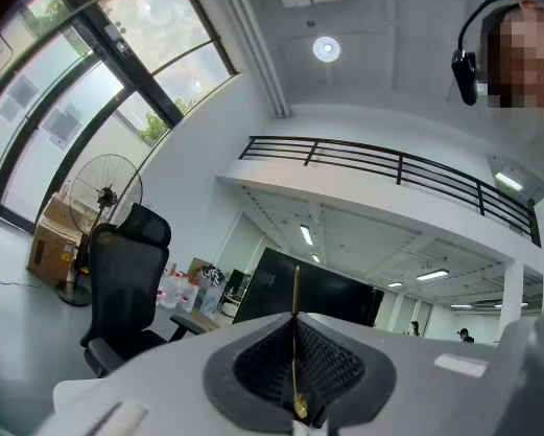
Measured from the camera, the closer of the spot at [274, 142] and the spot at [255, 317] is the spot at [255, 317].
The depth of the spot at [186, 124] is 2.3 m.
Of the two, the spot at [225, 317] and the spot at [411, 249], the farther is the spot at [225, 317].
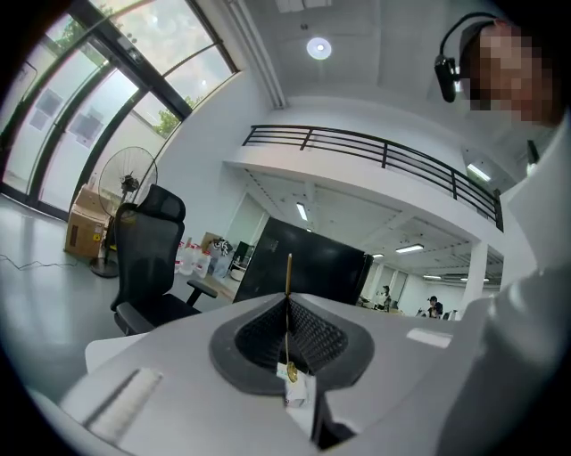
Measured from the camera, the closer of the spot at [390, 223] and the spot at [218, 235] is the spot at [390, 223].
The depth of the spot at [381, 277] is 4.7 m.
Of the two, the spot at [395, 183] and the spot at [371, 291], the farther is the spot at [371, 291].
